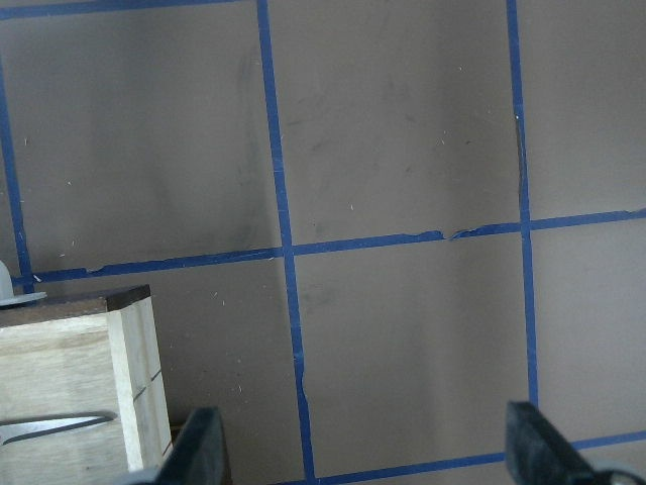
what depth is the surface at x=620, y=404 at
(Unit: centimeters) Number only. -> 49.8
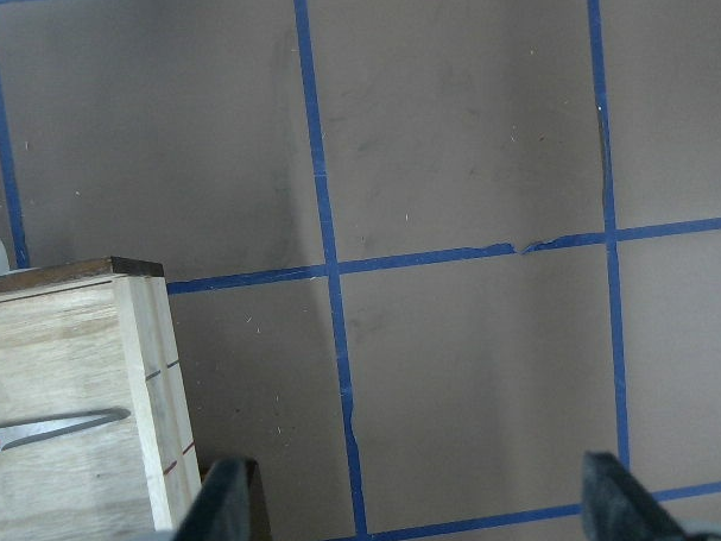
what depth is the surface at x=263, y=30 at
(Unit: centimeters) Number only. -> 43.2
